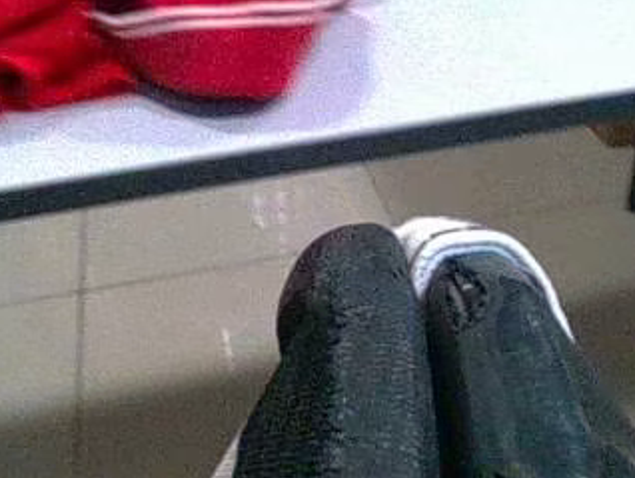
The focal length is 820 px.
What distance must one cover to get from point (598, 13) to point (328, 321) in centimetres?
39.7

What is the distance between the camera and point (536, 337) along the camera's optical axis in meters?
0.07

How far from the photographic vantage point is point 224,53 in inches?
13.19

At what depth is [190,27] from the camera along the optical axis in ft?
1.09

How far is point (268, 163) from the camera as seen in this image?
1.100 ft

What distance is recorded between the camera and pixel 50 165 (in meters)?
0.33

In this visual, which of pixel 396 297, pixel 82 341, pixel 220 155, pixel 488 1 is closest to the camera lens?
pixel 396 297

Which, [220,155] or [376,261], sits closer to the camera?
[376,261]

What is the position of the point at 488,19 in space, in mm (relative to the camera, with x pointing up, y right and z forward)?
(115, 89, 418)

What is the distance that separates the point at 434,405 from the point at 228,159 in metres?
0.27

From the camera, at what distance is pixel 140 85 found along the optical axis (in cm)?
36.8

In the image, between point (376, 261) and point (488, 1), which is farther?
point (488, 1)

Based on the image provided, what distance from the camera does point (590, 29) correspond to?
40.4cm

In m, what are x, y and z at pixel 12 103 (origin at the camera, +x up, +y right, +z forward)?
(0.060, -0.134, 0.359)

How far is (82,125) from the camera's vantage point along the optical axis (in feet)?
1.14

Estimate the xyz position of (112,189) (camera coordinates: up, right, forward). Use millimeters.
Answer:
(20, -82, 327)

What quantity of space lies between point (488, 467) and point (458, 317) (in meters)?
0.02

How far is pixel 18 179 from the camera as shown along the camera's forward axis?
1.052 feet

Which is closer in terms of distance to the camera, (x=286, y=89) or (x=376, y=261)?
(x=376, y=261)

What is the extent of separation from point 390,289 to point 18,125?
0.31 m

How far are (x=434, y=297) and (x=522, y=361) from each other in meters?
0.02

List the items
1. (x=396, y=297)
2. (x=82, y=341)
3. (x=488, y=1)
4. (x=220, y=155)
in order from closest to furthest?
(x=396, y=297)
(x=220, y=155)
(x=488, y=1)
(x=82, y=341)

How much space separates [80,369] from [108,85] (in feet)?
2.76
